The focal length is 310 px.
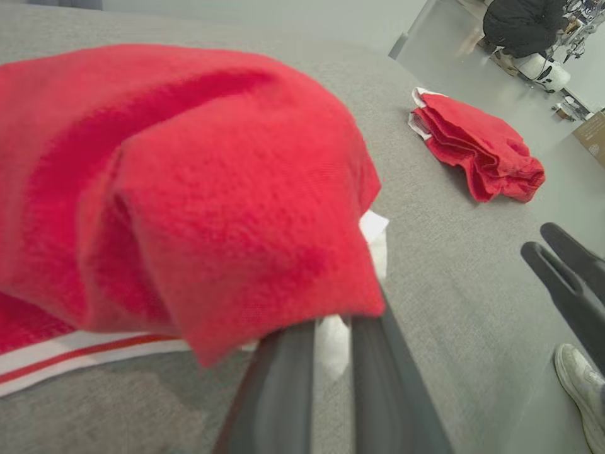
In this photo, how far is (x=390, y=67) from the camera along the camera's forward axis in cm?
45.6

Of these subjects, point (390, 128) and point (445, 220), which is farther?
point (390, 128)

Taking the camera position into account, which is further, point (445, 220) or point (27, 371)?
point (445, 220)

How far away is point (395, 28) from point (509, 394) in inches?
40.51

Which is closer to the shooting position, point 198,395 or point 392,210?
point 198,395

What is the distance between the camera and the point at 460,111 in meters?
0.349

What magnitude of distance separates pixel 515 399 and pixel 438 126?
0.882 ft

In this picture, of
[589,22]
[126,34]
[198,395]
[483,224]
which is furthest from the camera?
[589,22]

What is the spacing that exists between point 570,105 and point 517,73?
0.599m

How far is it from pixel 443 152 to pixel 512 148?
0.093 metres

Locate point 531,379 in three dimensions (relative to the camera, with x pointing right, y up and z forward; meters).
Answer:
(0.182, -0.122, 0.229)

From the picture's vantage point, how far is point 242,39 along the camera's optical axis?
1.030 ft

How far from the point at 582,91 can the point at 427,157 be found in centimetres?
329.4

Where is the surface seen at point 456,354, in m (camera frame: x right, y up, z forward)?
(0.107, -0.089, 0.208)

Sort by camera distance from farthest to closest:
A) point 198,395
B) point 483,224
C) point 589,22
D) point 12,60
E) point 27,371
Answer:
point 589,22 → point 483,224 → point 12,60 → point 198,395 → point 27,371

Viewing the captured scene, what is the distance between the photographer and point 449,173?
0.337 meters

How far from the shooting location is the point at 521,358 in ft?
0.774

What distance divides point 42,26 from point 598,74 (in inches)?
142.76

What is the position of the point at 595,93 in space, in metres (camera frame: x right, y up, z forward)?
(2.522, 1.155, 2.354)

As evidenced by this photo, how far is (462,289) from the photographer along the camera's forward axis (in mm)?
243

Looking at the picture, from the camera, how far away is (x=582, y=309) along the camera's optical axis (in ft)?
0.466

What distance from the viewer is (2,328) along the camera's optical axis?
11.9 cm

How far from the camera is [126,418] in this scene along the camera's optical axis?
0.126m
